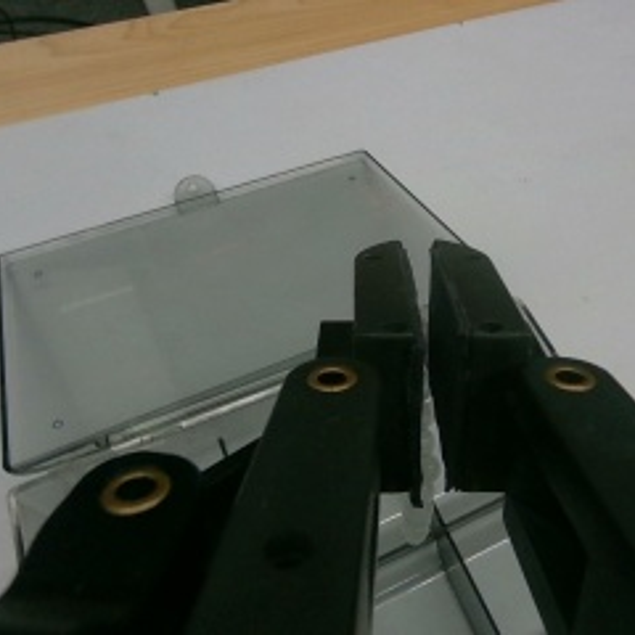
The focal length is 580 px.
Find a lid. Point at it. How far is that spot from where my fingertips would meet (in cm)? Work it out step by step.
Where the fingertips would meet: pixel (427, 328), depth: about 11.2 cm
Lid: pixel (162, 308), depth: about 25.5 cm
Forward = object depth - fingertip depth = 25.5 - 11.2 = 14.3 cm
Right of the fingertips: about -10.5 cm
Down from the fingertips: about -0.6 cm
Distance = sqrt(forward^2 + right^2 + down^2) = sqrt(14.3^2 + (-10.5)^2 + (-0.6)^2) = 17.8 cm
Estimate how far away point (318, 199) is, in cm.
29.4
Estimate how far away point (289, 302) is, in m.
0.262
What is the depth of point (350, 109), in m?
0.332
